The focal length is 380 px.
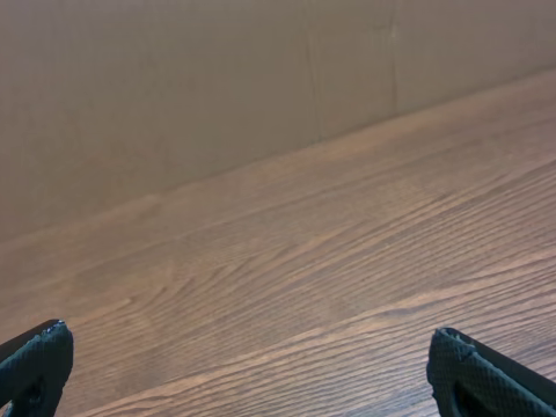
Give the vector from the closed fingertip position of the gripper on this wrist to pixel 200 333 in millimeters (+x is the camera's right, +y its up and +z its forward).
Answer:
(-61, -76, 233)

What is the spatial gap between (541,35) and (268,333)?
0.716 metres

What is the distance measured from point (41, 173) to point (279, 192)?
356mm

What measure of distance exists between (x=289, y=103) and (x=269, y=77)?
5.3cm

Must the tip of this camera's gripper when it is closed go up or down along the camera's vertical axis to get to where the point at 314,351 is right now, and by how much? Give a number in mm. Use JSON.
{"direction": "down", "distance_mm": 76}

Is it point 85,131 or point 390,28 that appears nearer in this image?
point 85,131

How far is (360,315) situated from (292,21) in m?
0.426

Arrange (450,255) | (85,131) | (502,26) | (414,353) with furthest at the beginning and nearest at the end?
(502,26) > (85,131) > (450,255) > (414,353)

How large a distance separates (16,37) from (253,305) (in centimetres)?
44.3

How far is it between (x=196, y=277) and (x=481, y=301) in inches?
10.33

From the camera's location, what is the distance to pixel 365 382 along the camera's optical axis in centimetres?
26.1

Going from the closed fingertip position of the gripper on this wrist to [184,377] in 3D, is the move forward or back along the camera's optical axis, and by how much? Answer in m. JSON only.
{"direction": "forward", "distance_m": 0.196}

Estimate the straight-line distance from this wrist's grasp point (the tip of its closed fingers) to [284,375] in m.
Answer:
0.203

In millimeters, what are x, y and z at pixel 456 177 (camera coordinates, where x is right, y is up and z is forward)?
(211, 36, 458)

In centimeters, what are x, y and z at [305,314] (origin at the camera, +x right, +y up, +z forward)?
(2.3, -9.1, 32.3)

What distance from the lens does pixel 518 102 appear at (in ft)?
1.993

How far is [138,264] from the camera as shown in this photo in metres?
0.440

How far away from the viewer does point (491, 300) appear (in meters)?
0.299

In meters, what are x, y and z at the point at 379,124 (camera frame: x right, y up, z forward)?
(0.170, 0.142, 0.649)

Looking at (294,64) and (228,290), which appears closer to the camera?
(228,290)

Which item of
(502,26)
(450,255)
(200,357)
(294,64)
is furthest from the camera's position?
(502,26)

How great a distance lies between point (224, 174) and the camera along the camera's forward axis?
611 mm

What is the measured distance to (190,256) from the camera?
43.2cm

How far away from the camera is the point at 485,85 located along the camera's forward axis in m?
0.694

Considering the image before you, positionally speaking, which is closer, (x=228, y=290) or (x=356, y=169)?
(x=228, y=290)

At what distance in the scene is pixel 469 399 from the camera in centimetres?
8.3

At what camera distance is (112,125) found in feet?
1.752
